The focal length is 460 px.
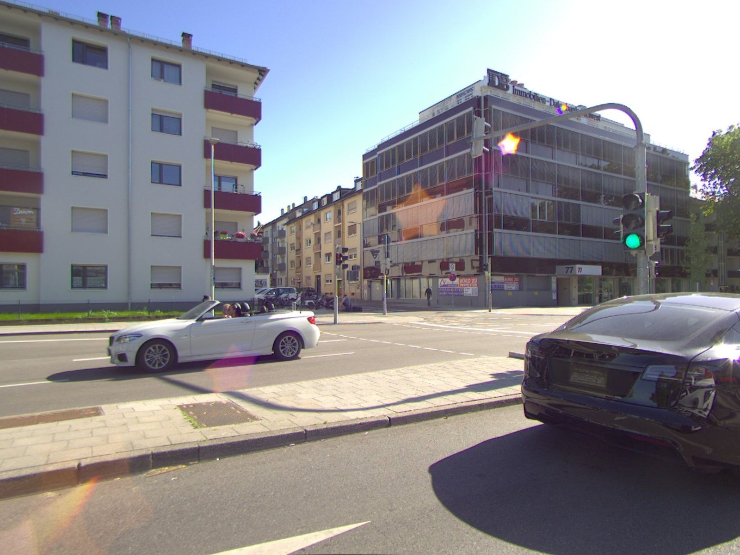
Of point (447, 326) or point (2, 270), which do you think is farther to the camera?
point (2, 270)

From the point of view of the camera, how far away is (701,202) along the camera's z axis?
52.3 m

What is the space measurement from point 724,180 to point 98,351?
57.9 metres

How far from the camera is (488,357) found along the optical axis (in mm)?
4091

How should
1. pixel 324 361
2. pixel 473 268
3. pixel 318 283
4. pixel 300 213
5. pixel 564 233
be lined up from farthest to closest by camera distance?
pixel 300 213 > pixel 318 283 > pixel 564 233 > pixel 473 268 > pixel 324 361

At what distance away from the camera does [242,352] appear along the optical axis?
937cm

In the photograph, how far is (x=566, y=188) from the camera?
43813 millimetres

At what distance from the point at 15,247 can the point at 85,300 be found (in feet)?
15.1

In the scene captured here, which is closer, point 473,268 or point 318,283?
point 473,268

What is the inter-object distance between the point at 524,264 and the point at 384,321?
23.8 metres

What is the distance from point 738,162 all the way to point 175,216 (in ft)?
166

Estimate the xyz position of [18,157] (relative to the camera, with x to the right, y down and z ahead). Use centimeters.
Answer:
(-1757, -575, 2193)

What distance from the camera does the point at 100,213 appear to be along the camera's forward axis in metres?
22.9

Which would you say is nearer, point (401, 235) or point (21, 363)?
point (21, 363)

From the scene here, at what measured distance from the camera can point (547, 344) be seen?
3532 millimetres

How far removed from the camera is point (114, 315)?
20264 millimetres

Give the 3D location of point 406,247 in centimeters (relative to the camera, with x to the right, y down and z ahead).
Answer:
(358, -285, 4516)

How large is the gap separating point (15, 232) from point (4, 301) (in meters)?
3.13

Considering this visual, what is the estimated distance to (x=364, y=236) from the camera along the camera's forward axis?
2069 inches

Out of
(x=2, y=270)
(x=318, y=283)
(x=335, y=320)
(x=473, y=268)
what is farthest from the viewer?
(x=318, y=283)

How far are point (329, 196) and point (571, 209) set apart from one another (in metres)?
33.5

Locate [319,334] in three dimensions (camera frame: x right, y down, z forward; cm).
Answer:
(-115, 125, 1029)

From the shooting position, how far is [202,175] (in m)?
25.5
